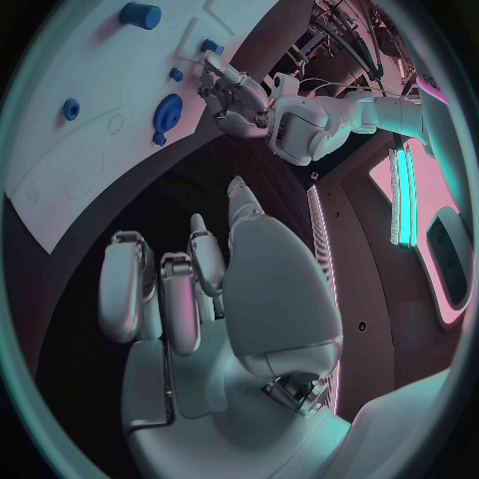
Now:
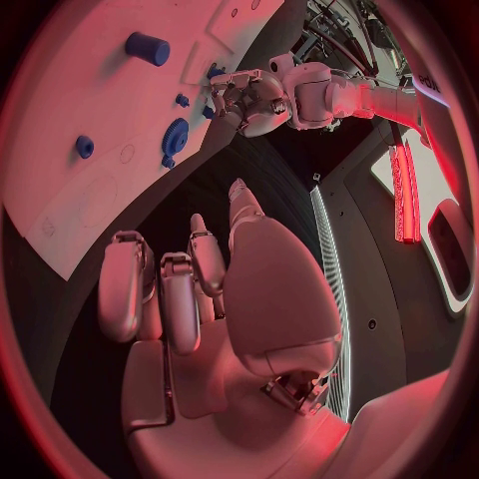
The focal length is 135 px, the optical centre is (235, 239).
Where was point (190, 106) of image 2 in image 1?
[184, 82]
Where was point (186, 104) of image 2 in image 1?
[179, 79]
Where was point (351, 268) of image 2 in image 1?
[344, 270]
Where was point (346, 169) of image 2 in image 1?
[345, 171]
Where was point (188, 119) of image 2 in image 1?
[182, 95]
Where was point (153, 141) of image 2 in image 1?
[143, 114]
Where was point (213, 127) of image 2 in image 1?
[209, 110]
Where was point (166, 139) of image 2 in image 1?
[157, 114]
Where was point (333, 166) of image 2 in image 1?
[332, 167]
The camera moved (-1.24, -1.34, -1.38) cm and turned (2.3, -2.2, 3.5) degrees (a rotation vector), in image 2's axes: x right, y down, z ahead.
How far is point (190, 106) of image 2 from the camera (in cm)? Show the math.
In image 1: (184, 82)
Lens distortion: too large to triangulate
Depth by eye ≈ 18.7 cm
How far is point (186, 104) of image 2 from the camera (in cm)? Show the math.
In image 1: (179, 79)
Lens distortion: too large to triangulate
Depth by eye ≈ 15.3 cm
